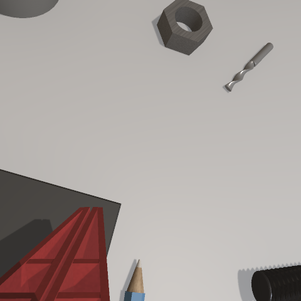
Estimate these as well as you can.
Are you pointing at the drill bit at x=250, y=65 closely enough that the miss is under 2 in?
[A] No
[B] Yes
[A]
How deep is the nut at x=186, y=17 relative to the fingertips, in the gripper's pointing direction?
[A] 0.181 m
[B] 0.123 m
[A]
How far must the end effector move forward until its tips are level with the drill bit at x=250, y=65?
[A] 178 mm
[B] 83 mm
[A]
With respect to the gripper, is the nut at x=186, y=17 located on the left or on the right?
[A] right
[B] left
[A]
